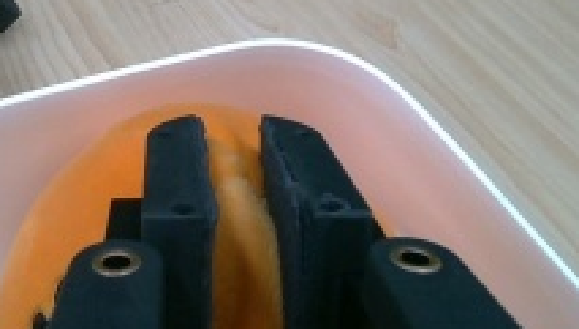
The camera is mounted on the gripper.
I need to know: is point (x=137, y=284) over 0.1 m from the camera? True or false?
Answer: false
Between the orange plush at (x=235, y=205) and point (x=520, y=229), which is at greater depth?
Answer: point (x=520, y=229)
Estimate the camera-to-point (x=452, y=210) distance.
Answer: around 0.156 m
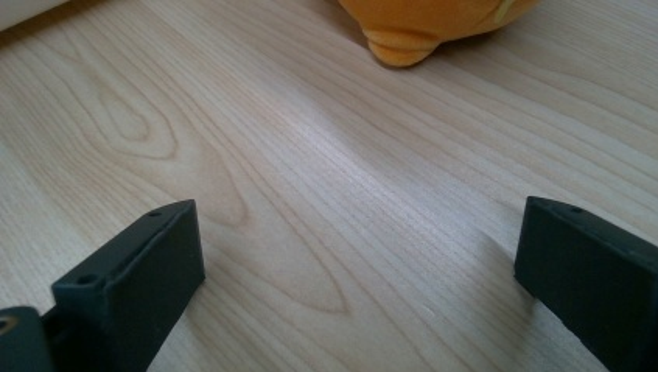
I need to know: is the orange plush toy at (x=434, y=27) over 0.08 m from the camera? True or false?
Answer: true
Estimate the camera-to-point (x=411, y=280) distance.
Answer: around 0.097 m
